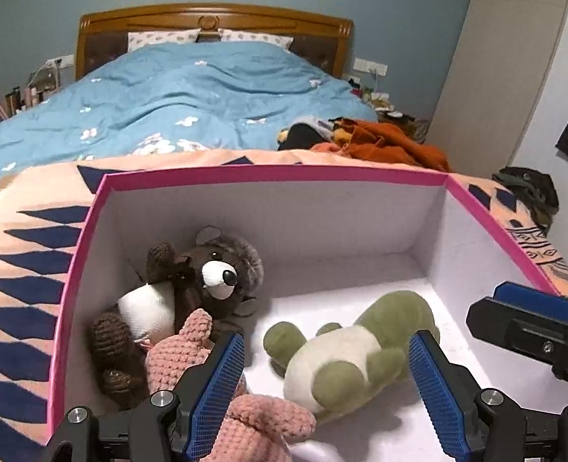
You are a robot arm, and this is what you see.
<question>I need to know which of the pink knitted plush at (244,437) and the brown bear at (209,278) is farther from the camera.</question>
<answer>The brown bear is further.</answer>
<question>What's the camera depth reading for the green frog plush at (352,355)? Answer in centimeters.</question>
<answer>I'd estimate 16.2cm.</answer>
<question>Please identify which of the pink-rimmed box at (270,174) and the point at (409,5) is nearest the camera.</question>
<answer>The pink-rimmed box at (270,174) sits closer.</answer>
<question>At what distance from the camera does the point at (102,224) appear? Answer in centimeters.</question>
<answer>About 17.6cm from the camera.</answer>
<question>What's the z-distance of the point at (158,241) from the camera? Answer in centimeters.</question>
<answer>23.1cm from the camera.</answer>
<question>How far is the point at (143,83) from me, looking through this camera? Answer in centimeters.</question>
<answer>Maybe 117.2cm.</answer>
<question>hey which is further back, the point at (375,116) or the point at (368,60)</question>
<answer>I think the point at (368,60).</answer>
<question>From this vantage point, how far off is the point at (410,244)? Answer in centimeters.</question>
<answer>About 31.5cm.</answer>
